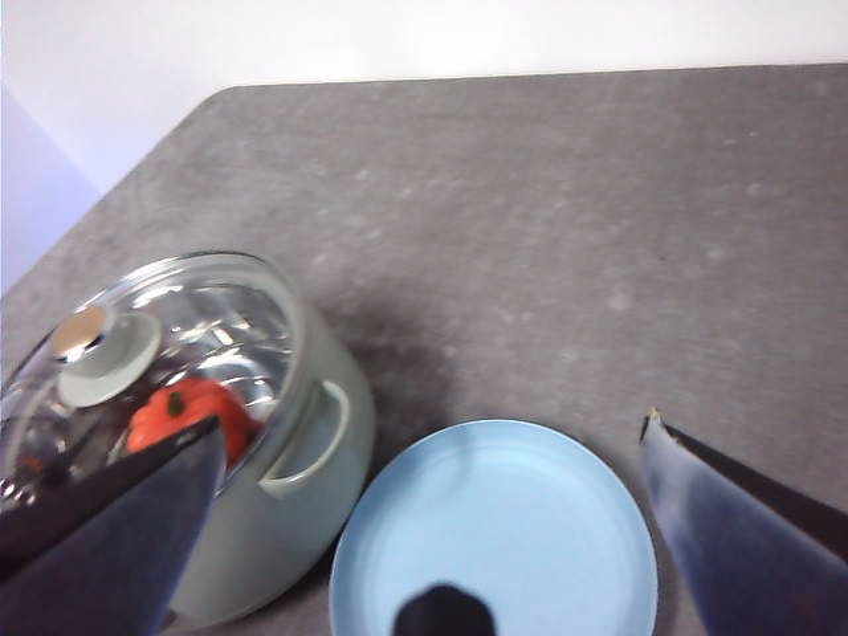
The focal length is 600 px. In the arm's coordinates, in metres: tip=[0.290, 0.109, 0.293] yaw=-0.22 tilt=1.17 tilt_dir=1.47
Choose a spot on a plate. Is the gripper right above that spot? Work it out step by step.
Plate: at (531, 530)
Going straight down, the gripper lands: below the image
Error right in the image ~ -0.001 m
Error up in the image ~ 0.101 m
Image right, in the arm's axes = (cos(yaw), sin(yaw)) = (cos(-0.22), sin(-0.22)) = (0.976, -0.218)
Image up, in the arm's axes = (-sin(yaw), cos(yaw)) = (0.218, 0.976)
Move = error right * image right + error up * image up = -0.001 * (0.976, -0.218) + 0.101 * (0.218, 0.976) = (0.021, 0.099) m
New position = tip + move = (0.290, 0.109) + (0.021, 0.099) = (0.311, 0.208) m
Length of the move = sqrt(0.021**2 + 0.099**2) = 0.101 m
Lined up (within 0.02 m)? 0.101 >= 0.02, so no
